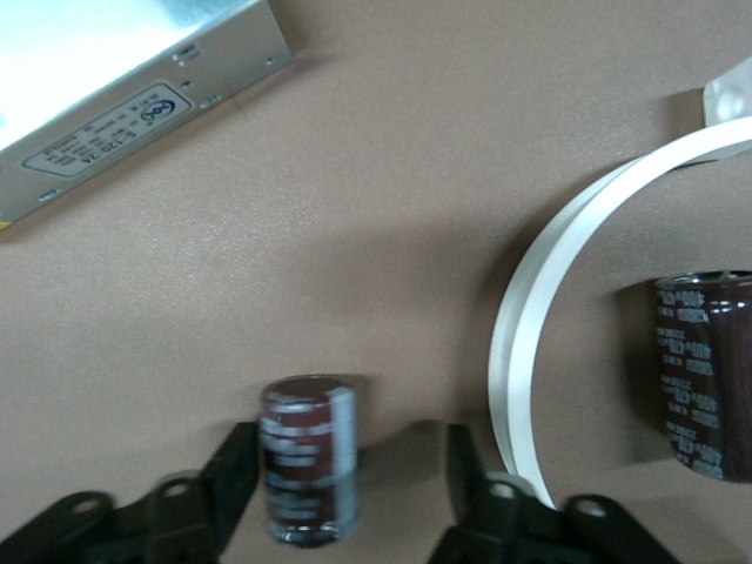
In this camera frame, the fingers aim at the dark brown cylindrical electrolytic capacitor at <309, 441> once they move up.
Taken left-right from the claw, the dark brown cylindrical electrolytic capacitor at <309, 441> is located 1.0 cm left.
